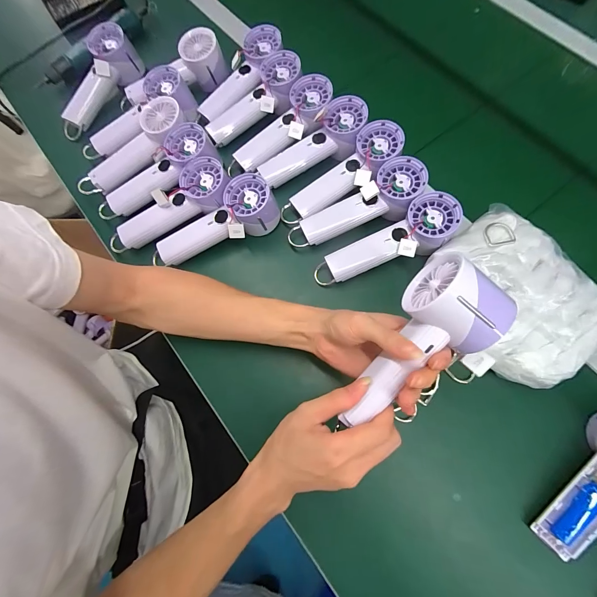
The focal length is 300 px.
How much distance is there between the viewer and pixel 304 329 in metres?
0.33

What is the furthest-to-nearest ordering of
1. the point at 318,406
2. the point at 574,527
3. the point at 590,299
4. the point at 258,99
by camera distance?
the point at 258,99, the point at 590,299, the point at 574,527, the point at 318,406

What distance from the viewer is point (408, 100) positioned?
0.63m

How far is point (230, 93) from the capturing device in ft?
1.56

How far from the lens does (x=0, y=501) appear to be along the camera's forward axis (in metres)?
0.20

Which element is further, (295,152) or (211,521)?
(295,152)

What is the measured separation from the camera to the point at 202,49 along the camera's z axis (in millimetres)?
465

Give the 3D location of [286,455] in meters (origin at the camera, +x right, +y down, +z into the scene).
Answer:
(-0.010, 0.131, 0.250)

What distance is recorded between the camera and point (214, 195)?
15.70 inches

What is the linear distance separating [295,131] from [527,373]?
424 millimetres

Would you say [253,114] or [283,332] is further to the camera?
[253,114]

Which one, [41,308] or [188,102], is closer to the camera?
[41,308]

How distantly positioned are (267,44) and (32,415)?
563 mm

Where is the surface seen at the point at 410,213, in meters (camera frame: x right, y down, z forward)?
(0.142, -0.108, 0.380)

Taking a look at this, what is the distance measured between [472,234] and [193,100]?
1.503 ft

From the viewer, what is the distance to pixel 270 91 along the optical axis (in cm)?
45.3

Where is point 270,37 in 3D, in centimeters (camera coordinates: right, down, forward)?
(-4.3, -40.3, 46.4)

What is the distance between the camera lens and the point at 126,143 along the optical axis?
0.45 meters

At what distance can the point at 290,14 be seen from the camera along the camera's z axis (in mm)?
910

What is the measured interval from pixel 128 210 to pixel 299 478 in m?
0.42

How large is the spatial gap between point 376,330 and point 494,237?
9.36 inches

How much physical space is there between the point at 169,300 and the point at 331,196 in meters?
0.25

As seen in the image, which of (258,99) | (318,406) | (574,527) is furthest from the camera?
(258,99)
